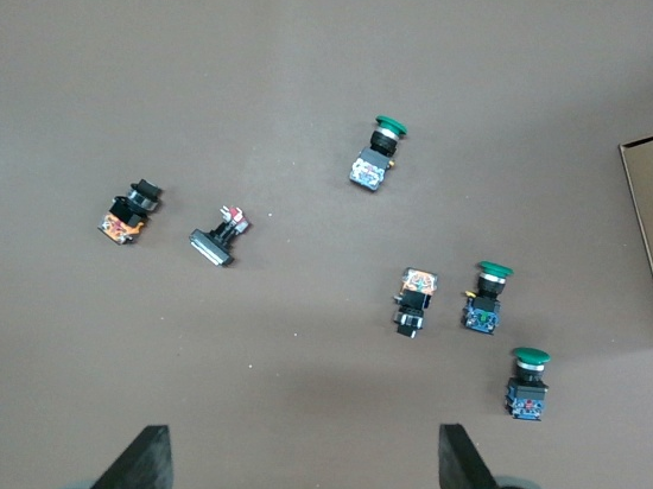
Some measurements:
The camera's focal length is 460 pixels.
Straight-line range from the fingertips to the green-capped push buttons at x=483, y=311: 394 mm.
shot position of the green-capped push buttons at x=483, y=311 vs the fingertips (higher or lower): Higher.
